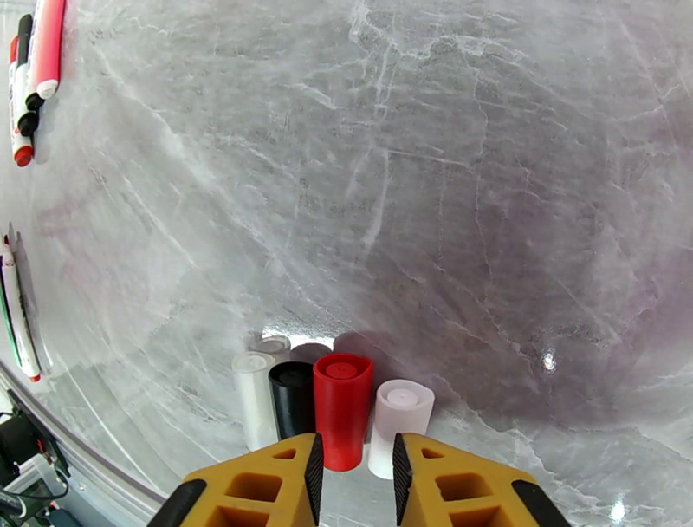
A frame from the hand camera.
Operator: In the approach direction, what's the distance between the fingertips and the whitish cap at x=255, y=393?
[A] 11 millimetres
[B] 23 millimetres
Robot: B
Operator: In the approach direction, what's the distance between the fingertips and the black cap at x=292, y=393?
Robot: 18 millimetres
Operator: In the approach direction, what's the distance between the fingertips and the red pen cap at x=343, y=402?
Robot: 13 millimetres
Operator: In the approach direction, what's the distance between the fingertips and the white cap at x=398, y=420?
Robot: 7 millimetres
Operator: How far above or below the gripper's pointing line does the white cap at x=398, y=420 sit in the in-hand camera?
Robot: up 2 millimetres
